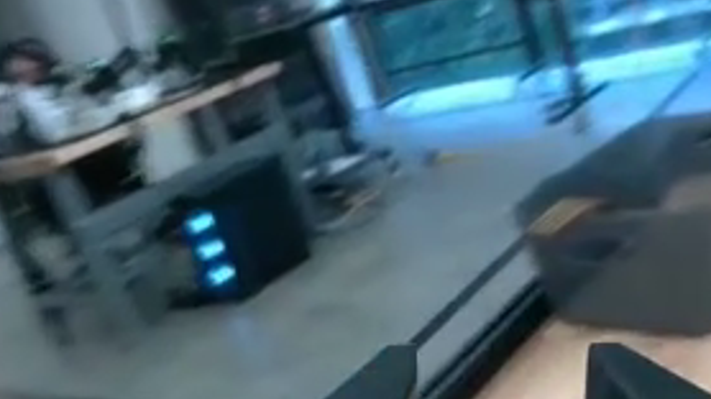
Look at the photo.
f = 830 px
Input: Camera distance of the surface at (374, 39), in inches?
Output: Roughly 195.3 in from the viewpoint.
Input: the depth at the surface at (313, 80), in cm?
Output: That's 447.2 cm.
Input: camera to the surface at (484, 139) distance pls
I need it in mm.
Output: It's 4547 mm away.
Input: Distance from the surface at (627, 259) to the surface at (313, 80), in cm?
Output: They're about 407.0 cm apart.
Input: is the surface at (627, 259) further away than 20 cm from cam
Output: Yes
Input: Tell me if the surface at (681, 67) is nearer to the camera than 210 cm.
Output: No
